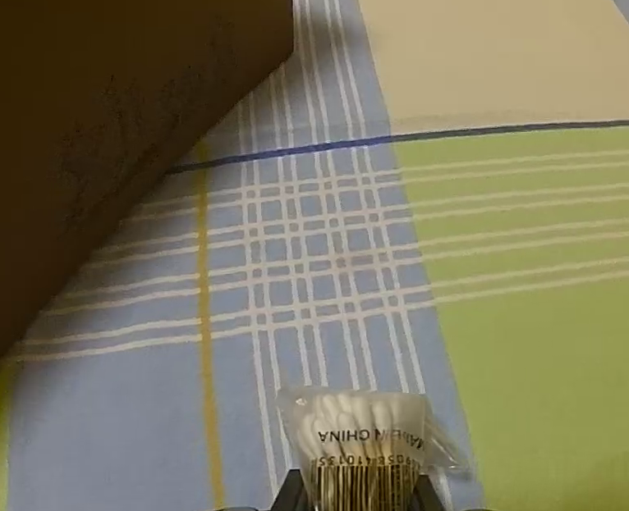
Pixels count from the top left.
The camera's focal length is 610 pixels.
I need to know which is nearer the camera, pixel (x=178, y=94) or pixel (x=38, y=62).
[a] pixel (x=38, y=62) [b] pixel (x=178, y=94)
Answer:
[a] pixel (x=38, y=62)
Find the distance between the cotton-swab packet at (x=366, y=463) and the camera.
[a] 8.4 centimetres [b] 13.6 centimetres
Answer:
[b] 13.6 centimetres
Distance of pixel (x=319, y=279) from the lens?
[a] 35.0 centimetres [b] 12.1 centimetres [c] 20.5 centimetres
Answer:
[c] 20.5 centimetres
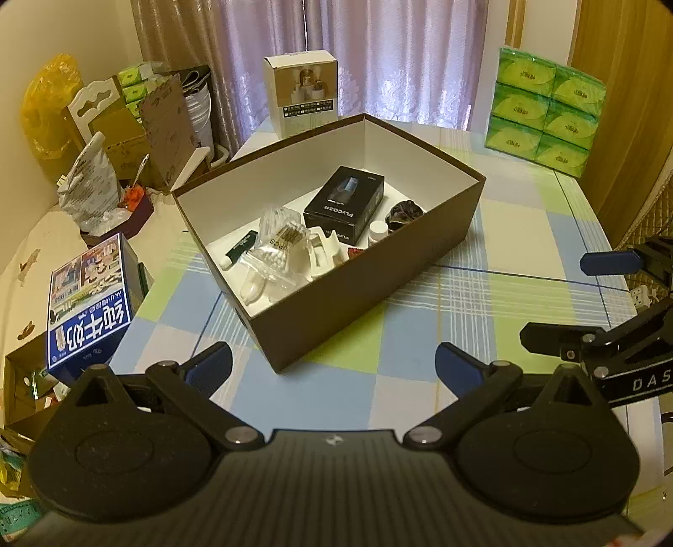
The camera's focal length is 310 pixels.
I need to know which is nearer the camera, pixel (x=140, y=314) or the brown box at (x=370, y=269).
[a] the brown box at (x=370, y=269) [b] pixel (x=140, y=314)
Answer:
[a] the brown box at (x=370, y=269)
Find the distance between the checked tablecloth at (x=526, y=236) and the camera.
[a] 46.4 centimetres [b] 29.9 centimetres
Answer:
[a] 46.4 centimetres
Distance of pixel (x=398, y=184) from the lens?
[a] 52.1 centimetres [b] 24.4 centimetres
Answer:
[a] 52.1 centimetres
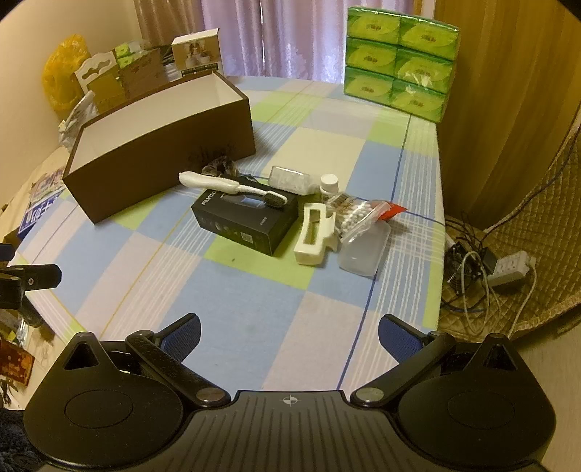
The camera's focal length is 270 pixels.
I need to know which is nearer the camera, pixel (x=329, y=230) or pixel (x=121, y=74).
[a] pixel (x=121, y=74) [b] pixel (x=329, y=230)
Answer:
[b] pixel (x=329, y=230)
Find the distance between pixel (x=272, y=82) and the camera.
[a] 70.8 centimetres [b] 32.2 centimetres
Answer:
[a] 70.8 centimetres
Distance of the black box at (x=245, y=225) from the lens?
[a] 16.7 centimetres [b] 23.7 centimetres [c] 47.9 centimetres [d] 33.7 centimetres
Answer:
[d] 33.7 centimetres
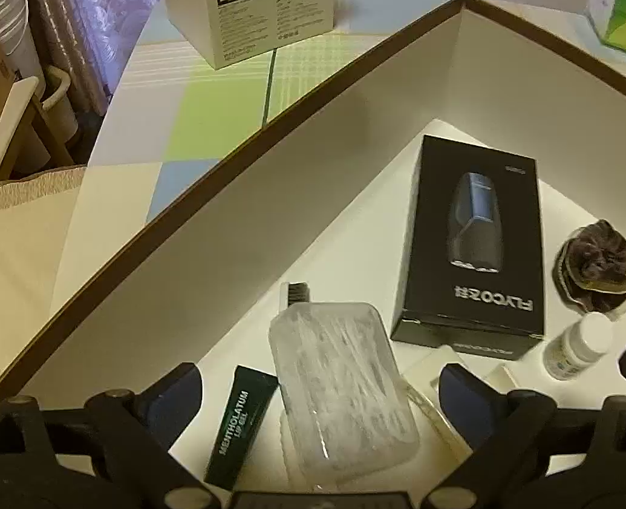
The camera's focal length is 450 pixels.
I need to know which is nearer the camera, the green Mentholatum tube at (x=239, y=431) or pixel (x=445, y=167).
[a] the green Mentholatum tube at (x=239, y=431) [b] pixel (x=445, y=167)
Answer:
[a] the green Mentholatum tube at (x=239, y=431)
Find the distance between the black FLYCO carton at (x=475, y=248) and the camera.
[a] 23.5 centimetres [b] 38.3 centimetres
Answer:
[a] 23.5 centimetres
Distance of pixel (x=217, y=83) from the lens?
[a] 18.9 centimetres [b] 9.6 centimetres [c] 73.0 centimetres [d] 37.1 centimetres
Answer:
[d] 37.1 centimetres
